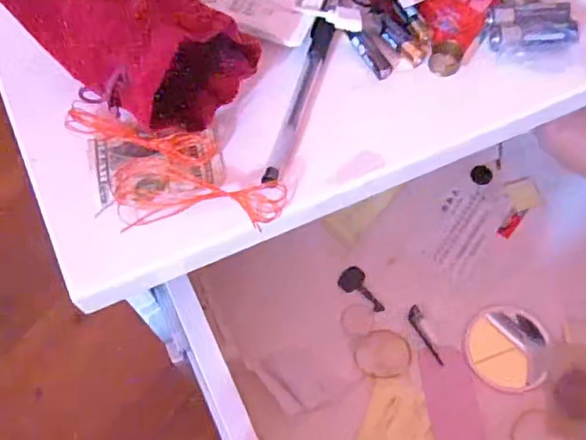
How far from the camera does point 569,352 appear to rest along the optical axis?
1.340 ft

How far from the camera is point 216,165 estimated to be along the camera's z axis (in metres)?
0.284

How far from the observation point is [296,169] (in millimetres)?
283

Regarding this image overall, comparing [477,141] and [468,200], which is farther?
[468,200]

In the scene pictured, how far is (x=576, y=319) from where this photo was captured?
0.420m

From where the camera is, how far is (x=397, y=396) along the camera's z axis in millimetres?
389

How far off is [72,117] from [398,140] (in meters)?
0.173

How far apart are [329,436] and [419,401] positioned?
0.073 metres

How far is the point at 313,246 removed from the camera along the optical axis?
435mm

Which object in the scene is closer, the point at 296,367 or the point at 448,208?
the point at 296,367

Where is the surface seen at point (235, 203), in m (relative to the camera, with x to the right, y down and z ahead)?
(-0.030, -0.008, 0.276)

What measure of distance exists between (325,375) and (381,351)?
0.047m

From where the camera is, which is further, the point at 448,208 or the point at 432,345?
the point at 448,208

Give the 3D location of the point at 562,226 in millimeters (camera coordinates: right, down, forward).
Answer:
(222, 6, 454)

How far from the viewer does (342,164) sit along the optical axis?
11.36 inches

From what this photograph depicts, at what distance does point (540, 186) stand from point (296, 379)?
0.870ft

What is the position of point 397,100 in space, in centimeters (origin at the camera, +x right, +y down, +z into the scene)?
(5.8, -6.5, 30.9)

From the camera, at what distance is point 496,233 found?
0.451 metres

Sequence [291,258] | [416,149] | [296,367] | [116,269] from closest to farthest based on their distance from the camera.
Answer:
[116,269], [416,149], [296,367], [291,258]

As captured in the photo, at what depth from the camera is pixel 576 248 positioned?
446mm

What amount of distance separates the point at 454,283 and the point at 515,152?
13.7 cm

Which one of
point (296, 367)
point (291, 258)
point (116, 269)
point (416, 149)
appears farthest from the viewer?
point (291, 258)

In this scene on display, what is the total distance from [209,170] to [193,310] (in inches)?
3.68
